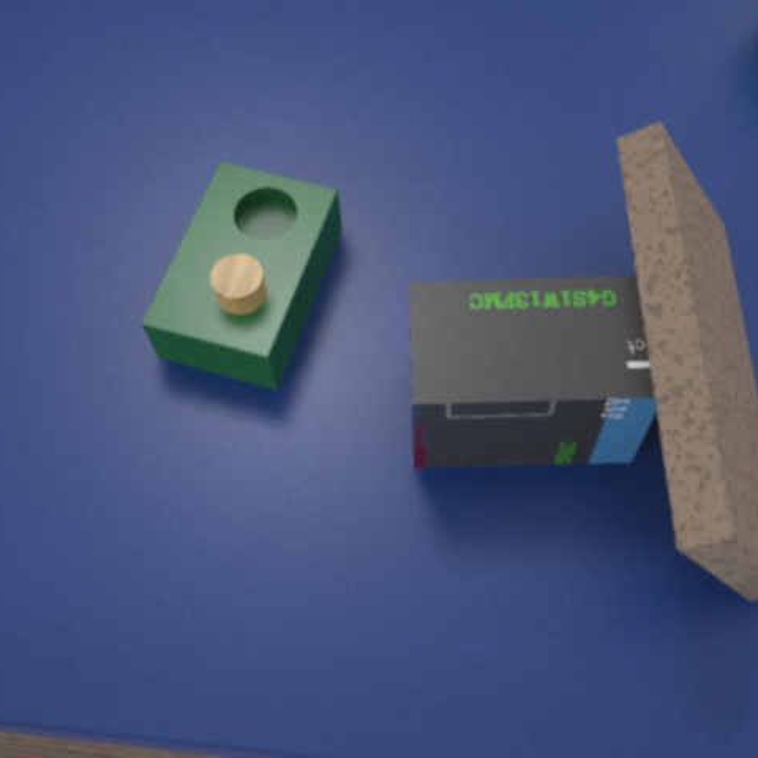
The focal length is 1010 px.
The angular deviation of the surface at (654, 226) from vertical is 58 degrees.
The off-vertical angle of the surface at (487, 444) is 0 degrees.
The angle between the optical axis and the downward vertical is 27 degrees.
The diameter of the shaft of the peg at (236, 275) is 0.021 m.
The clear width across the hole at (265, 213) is 0.028 m.
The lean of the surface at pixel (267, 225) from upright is 90 degrees.
